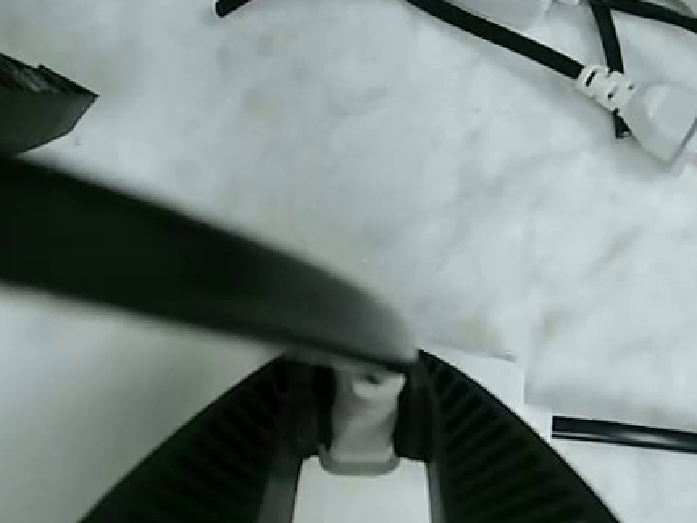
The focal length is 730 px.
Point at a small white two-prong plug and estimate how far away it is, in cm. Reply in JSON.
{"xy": [678, 125], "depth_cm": 21.0}
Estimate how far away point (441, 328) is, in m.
0.196
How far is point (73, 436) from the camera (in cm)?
18.4
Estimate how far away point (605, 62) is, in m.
0.224
